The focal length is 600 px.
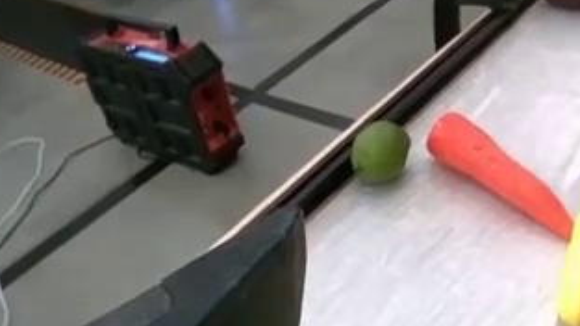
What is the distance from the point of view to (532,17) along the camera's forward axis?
65.9cm

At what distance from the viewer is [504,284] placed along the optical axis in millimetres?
384

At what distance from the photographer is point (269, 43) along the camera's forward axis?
2583 millimetres

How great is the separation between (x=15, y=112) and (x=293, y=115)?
1.170 metres

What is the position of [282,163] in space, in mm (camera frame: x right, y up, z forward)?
(-15, -1, 1905)

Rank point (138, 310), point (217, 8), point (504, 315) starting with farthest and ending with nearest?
point (217, 8) → point (504, 315) → point (138, 310)

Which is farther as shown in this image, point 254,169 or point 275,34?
point 275,34

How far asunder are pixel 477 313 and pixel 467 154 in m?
0.134

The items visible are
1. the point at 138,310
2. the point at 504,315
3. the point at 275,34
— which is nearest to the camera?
the point at 138,310

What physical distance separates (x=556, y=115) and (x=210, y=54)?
4.520 feet

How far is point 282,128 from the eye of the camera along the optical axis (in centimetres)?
206.5

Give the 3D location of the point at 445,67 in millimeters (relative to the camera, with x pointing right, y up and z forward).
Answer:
(158, 97, 589)

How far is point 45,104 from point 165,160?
77.4 centimetres

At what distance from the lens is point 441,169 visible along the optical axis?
489mm

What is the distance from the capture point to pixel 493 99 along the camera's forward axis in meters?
0.553

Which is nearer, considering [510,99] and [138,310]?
[138,310]

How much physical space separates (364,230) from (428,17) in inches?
87.13

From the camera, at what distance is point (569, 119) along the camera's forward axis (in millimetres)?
503

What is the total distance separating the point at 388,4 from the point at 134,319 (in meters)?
2.739

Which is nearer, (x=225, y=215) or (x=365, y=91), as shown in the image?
(x=225, y=215)

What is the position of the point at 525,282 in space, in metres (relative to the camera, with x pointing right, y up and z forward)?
(0.156, -0.080, 0.382)

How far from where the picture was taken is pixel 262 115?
215.6 cm

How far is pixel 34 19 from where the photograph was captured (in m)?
3.315
